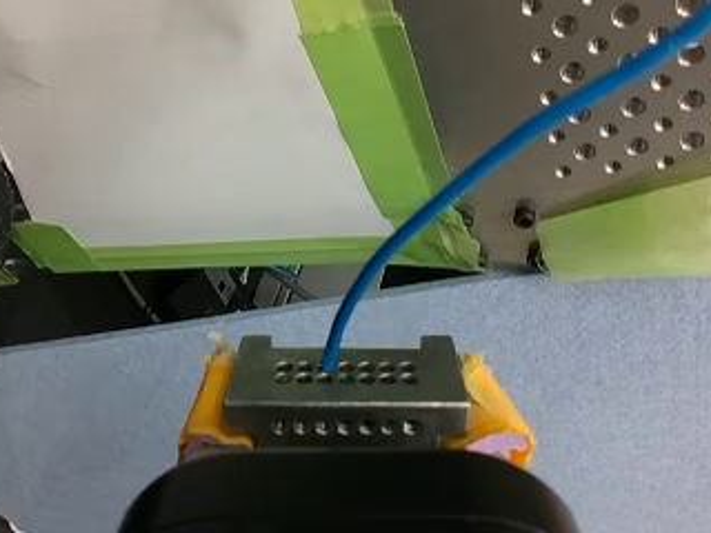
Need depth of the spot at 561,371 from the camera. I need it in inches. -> 16.0 inches
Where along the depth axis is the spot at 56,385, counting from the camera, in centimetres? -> 46.7 centimetres
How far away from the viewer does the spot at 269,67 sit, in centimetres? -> 29.5 centimetres
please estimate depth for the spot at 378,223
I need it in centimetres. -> 36.4 centimetres
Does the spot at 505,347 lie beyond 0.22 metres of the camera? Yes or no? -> yes
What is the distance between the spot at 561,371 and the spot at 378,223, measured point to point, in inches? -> 5.8 inches
